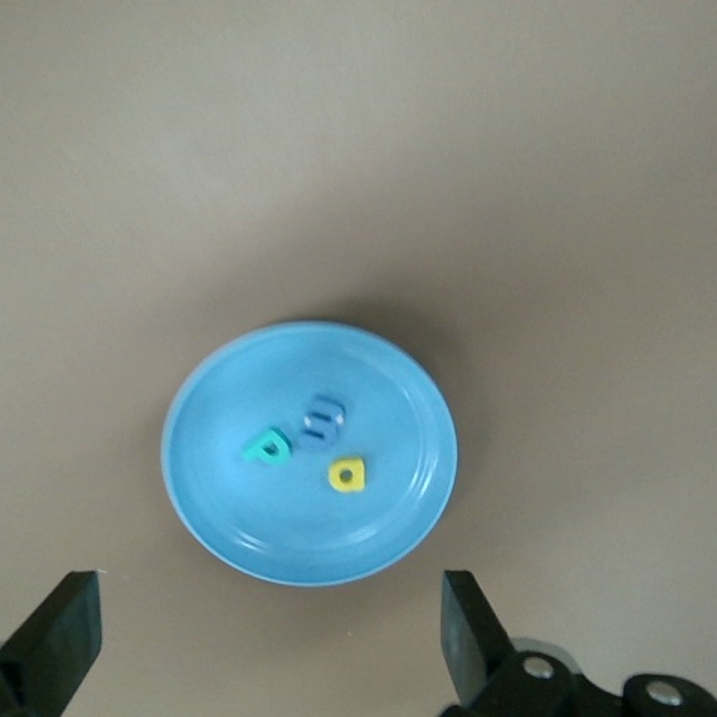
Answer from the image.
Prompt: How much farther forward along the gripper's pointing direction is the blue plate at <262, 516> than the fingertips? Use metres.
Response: approximately 0.250 metres

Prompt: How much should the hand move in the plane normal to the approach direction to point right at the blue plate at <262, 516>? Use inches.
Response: left: 1.0 inches, down: 2.7 inches

